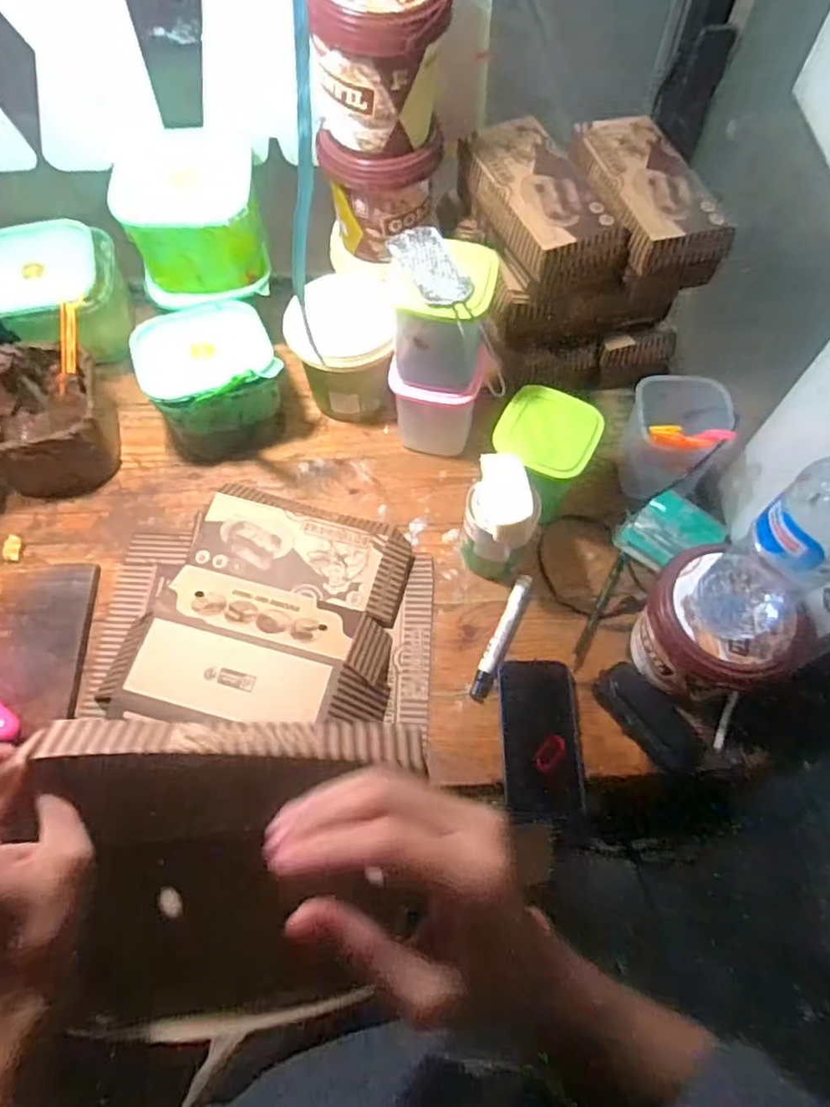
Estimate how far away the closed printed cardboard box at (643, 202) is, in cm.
70.9
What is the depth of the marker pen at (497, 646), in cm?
68.2
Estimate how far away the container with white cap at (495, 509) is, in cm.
67.3
